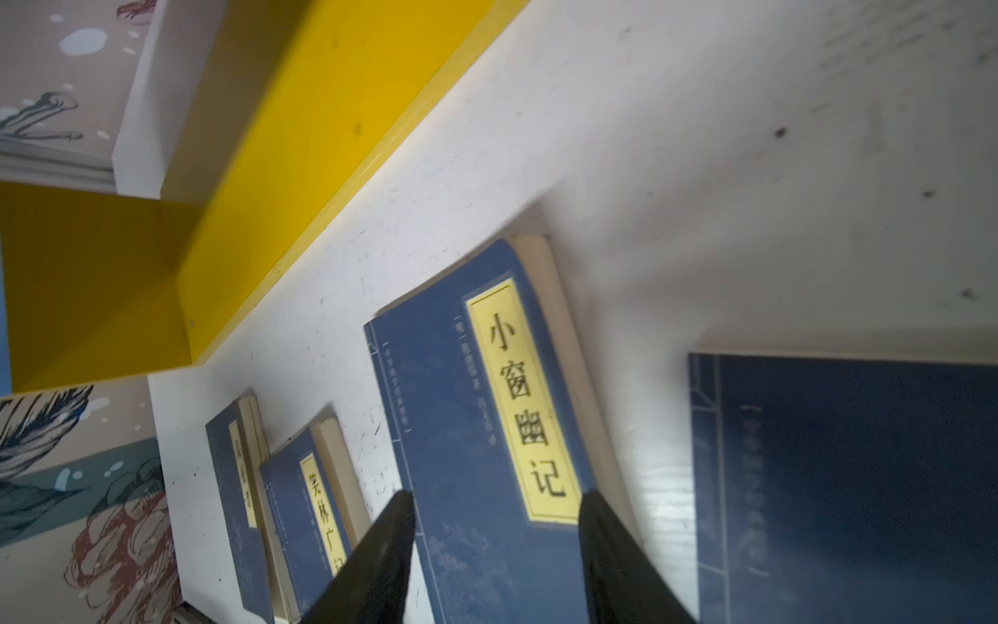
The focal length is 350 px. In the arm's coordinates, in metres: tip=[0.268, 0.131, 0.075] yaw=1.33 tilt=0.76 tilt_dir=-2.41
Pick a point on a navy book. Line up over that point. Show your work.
Navy book: pixel (847, 456)
Where the gripper would land: (568, 446)
Gap right in the picture ≈ 0.075 m
Gap up in the picture ≈ 0.014 m, after correcting for the viewing angle (in raw pixels, the point is below the landing spot)
Picture right, in the arm's axes = (cos(yaw), sin(yaw)) = (cos(1.33), sin(1.33)) = (0.238, 0.971)
Picture up, in the arm's axes = (-sin(yaw), cos(yaw)) = (-0.971, 0.238)
Move = gap right * picture right + gap up * picture up = 0.075 * (0.238, 0.971) + 0.014 * (-0.971, 0.238) = (0.004, 0.076) m
Goal = tip + move = (0.268, 0.131) + (0.004, 0.076) = (0.272, 0.207) m
Length of the move = sqrt(0.004^2 + 0.076^2) = 0.076 m
Already lined up (within 0.02 m)? 0.076 >= 0.02, so no
